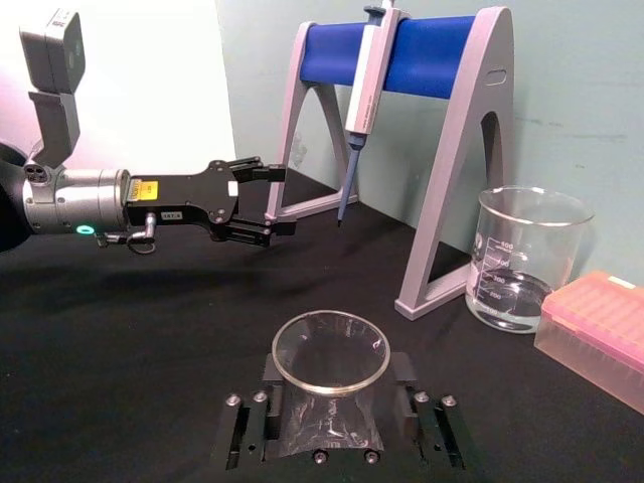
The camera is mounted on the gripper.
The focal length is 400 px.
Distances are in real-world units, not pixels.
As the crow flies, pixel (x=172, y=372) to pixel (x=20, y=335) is 172 millimetres.
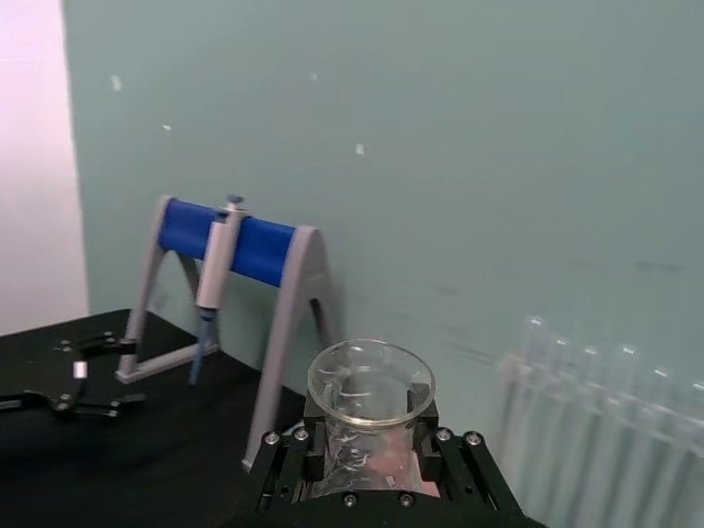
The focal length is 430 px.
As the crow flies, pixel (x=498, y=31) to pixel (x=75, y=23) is 926 millimetres.
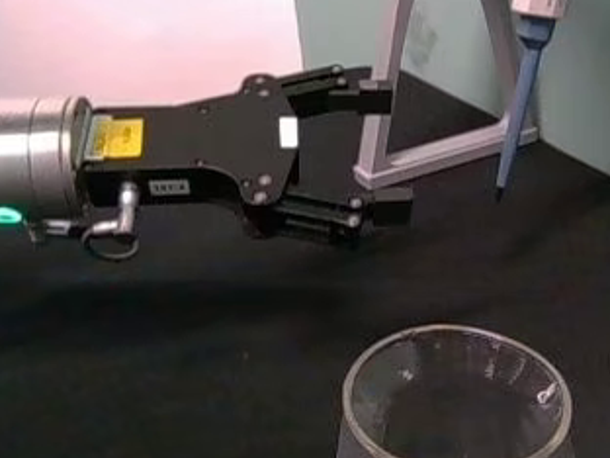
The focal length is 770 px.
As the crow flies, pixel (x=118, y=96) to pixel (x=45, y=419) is 770 millimetres.
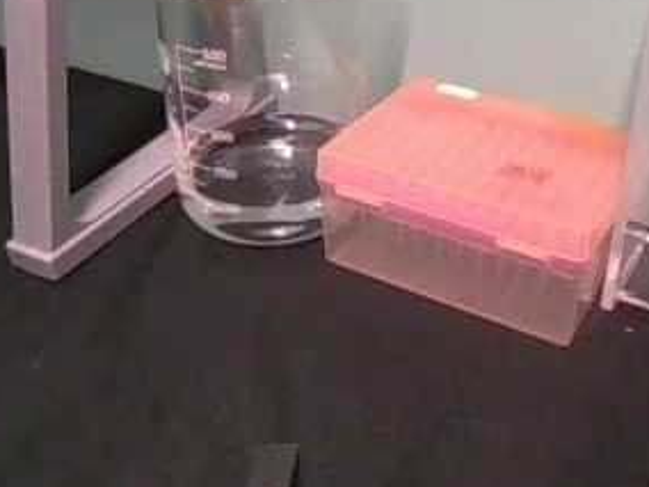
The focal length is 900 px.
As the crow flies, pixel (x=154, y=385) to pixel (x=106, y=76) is 264 millimetres.
